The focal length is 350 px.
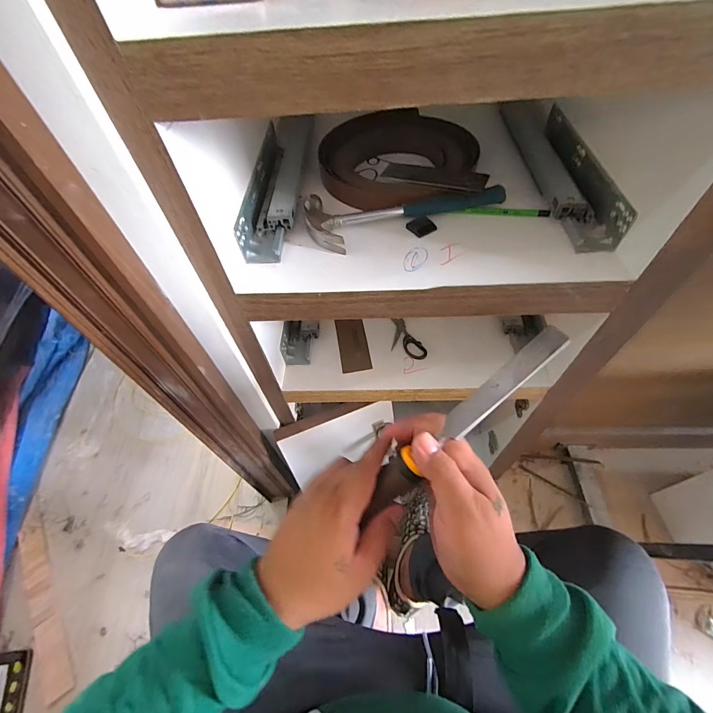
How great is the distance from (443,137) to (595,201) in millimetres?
219

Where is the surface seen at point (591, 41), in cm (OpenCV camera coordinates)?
(14.1, -19.0, 21.2)

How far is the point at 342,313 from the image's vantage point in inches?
16.32

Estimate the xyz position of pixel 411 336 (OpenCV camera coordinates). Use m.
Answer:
(0.096, -0.034, 0.613)

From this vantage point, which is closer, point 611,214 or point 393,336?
point 611,214

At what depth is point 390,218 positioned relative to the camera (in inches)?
17.40

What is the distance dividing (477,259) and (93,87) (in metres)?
0.360

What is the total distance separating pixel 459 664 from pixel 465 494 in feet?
0.973

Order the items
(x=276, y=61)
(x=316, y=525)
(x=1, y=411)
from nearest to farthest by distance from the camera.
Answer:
(x=276, y=61) < (x=316, y=525) < (x=1, y=411)

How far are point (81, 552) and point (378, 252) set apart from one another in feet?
3.505

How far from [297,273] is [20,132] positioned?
0.777 feet

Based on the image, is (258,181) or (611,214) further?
(258,181)

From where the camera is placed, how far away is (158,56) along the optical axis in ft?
0.726

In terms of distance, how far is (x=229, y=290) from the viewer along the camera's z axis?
1.267 feet

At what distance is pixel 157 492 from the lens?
97.7 cm

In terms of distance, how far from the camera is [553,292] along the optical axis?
1.256 feet

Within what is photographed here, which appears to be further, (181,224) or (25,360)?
(25,360)

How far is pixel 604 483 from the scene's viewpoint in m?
0.924

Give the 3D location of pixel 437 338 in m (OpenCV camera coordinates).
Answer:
(0.140, -0.030, 0.608)

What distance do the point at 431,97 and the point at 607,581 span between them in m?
0.604

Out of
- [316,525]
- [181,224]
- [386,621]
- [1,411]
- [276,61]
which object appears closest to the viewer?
[276,61]

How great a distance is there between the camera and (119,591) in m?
0.858

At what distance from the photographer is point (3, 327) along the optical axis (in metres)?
1.073
